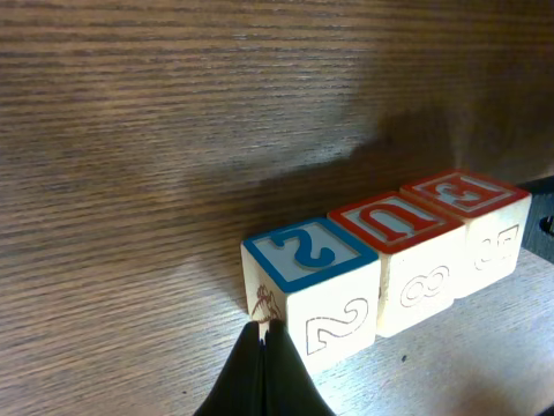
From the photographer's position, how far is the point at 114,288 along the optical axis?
0.10 m

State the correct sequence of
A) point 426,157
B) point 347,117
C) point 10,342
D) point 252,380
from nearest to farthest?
point 252,380, point 10,342, point 347,117, point 426,157

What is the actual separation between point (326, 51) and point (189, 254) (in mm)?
68

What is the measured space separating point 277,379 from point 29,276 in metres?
0.07

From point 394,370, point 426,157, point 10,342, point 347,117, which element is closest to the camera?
point 10,342

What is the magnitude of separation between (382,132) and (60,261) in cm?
10.1

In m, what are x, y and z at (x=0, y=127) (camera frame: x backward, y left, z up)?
(-0.076, 0.058, 0.017)

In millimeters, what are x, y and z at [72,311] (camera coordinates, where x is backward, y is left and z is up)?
(-97, 54, -27)

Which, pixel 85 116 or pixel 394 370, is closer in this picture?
pixel 85 116

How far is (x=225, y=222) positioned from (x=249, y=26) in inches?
2.06

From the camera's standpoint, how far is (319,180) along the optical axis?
118mm

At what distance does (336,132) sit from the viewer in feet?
0.38

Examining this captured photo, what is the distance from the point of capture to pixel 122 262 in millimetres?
99

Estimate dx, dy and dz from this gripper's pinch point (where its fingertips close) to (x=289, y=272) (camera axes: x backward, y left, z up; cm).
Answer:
(-0.1, -0.6, 1.8)

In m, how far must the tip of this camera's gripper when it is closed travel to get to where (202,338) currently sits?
0.03

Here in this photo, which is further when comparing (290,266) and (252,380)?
(290,266)

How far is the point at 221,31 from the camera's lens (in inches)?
3.51

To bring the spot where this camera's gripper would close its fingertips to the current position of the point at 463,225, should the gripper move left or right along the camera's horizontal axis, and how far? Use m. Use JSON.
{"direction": "right", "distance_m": 0.057}

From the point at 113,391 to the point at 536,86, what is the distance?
189mm

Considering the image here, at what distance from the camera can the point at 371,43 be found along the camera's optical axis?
109 mm

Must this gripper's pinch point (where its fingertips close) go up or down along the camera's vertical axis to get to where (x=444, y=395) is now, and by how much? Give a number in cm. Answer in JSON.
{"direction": "down", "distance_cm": 7.3}

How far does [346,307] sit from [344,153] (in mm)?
48

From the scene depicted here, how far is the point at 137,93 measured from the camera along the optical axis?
86 millimetres

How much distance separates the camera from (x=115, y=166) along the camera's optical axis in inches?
3.53

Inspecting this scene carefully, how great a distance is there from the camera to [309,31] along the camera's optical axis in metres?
0.10

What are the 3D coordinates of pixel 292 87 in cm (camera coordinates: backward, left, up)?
(-10.3, -0.4, 3.3)

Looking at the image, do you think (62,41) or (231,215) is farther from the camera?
(231,215)
